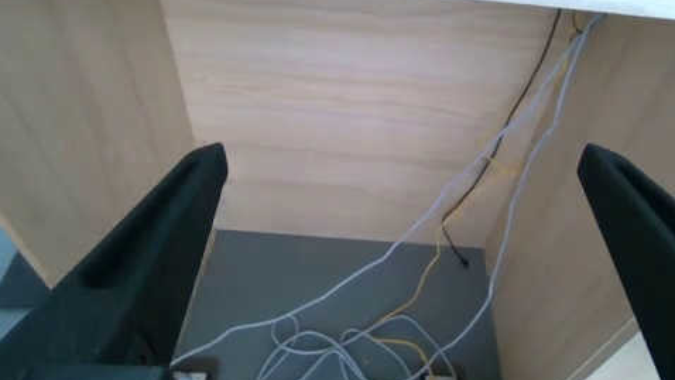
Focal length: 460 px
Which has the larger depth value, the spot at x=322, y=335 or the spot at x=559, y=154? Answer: the spot at x=322, y=335
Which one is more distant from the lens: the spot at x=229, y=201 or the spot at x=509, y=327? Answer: the spot at x=229, y=201
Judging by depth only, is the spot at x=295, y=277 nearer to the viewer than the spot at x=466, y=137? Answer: no
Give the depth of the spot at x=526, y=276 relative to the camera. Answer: 99.3 cm
